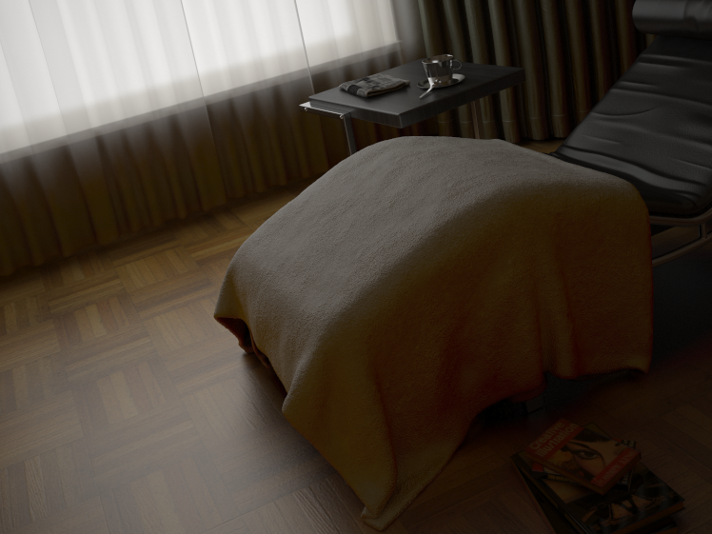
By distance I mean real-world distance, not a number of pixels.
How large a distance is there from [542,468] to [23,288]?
2145mm

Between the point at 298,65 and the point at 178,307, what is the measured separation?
47.4 inches

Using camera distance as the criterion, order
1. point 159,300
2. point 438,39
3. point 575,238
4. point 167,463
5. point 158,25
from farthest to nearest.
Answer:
point 438,39 > point 158,25 > point 159,300 > point 167,463 > point 575,238

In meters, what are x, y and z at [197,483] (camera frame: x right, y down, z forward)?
(-0.35, 0.47, 1.91)

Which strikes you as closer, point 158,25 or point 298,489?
point 298,489

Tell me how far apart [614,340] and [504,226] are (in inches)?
16.5

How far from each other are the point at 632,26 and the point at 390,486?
90.6 inches

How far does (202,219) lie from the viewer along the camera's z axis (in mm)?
3414

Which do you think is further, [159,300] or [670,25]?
[159,300]

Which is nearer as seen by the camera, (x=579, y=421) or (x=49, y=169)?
(x=579, y=421)

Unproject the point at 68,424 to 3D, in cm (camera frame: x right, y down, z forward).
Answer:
(-75, 40, 221)

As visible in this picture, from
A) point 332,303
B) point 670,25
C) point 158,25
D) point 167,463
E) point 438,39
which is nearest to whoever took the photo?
point 332,303

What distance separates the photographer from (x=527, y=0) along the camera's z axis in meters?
3.25

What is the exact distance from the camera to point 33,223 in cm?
312

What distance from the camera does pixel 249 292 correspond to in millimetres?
2022

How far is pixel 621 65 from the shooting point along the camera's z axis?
11.0 ft

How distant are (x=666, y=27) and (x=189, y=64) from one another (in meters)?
1.73

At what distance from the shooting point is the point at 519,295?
5.83 feet

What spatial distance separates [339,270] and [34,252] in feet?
5.91

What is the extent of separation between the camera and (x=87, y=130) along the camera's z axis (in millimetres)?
3082

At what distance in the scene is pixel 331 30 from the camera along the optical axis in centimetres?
336

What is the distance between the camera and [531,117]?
346cm

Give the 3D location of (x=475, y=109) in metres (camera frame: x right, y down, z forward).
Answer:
(0.41, -0.54, 2.89)
